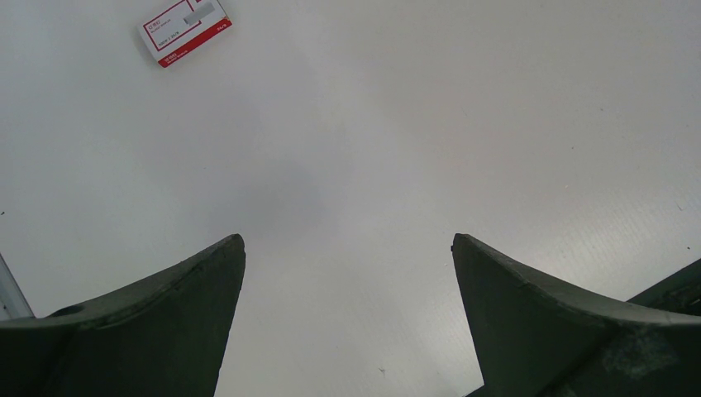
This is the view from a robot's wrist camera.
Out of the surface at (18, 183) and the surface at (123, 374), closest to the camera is the surface at (123, 374).
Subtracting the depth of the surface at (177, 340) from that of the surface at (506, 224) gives 19 cm.
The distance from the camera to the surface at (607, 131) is 28 cm.
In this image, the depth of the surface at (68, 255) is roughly 30 cm.
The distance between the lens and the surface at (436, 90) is 29 cm.
